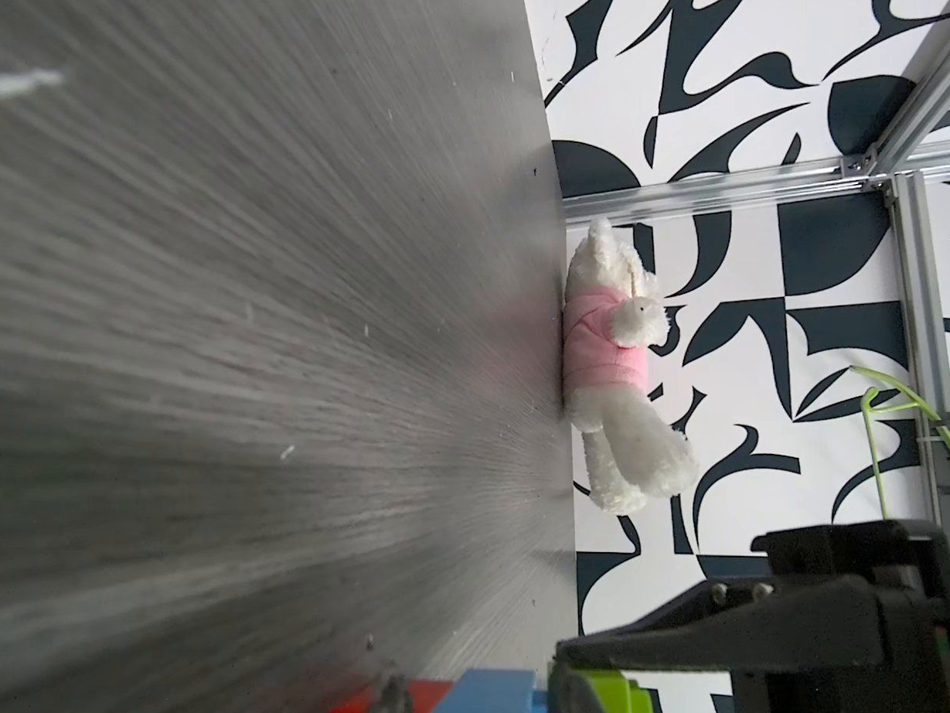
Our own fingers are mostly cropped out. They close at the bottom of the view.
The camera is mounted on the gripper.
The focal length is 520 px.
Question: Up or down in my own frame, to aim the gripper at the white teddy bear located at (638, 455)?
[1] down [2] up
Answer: 1

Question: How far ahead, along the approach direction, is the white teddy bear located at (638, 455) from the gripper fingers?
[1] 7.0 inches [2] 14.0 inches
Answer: 2

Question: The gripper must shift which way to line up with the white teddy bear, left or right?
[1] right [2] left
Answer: 1

